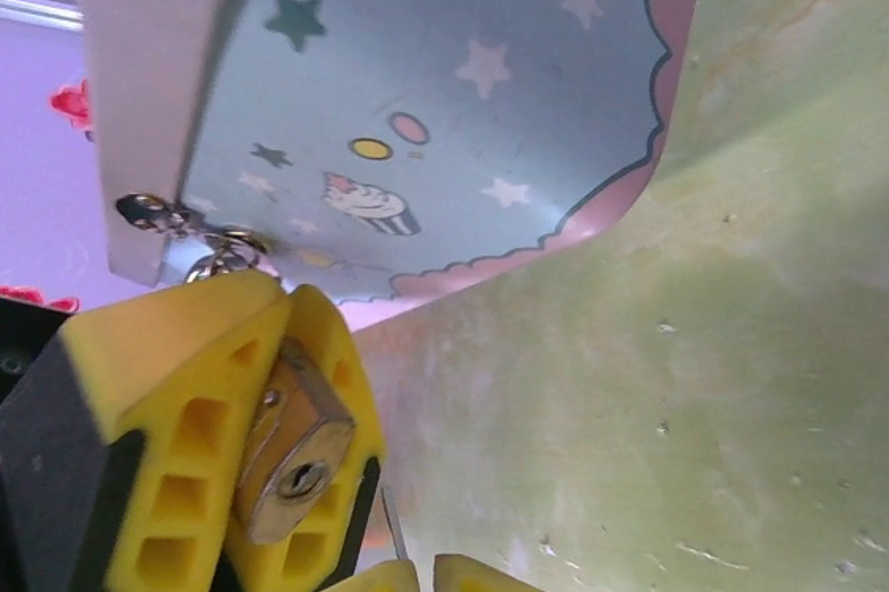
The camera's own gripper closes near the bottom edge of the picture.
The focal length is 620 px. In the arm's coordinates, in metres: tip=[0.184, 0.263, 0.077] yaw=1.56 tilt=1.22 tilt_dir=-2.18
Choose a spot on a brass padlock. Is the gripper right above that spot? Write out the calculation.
Brass padlock: at (291, 445)
Going straight down, the gripper lands at: (738, 546)
Offset right in the image ≈ -0.015 m
Offset up in the image ≈ 0.022 m
Image right, in the arm's axes = (cos(yaw), sin(yaw)) = (cos(1.56), sin(1.56)) = (0.011, 1.000)
Image up, in the arm's axes = (-sin(yaw), cos(yaw)) = (-1.000, 0.011)
Move = offset right * image right + offset up * image up = -0.015 * (0.011, 1.000) + 0.022 * (-1.000, 0.011) = (-0.022, -0.015) m
Goal = tip + move = (0.184, 0.263) + (-0.022, -0.015) = (0.162, 0.248) m
Distance to move = sqrt((-0.022)^2 + (-0.015)^2) = 0.027 m
Lined up (within 0.02 m)? 0.027 >= 0.02, so no
